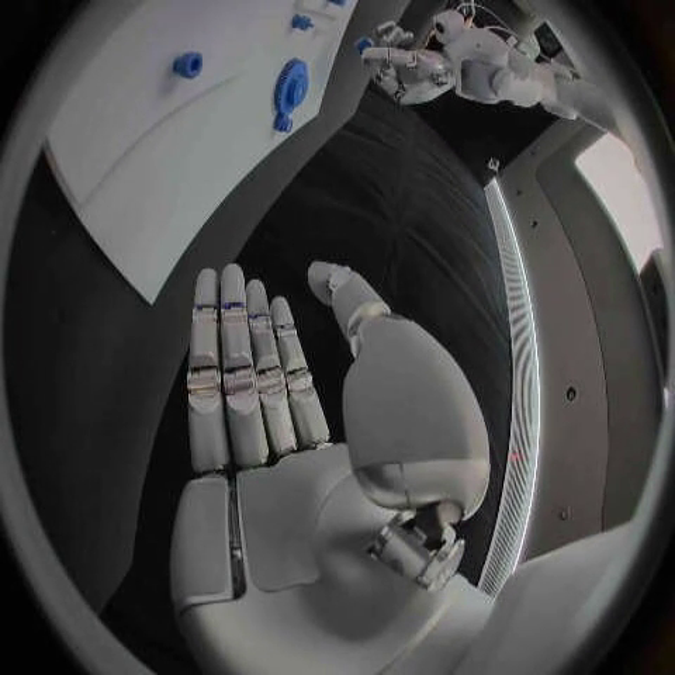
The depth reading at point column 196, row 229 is 15.8 centimeters.
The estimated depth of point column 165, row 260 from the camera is 13.1 centimeters.
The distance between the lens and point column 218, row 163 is 14.1 centimeters.
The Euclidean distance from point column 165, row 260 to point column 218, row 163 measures 9.3 centimeters.
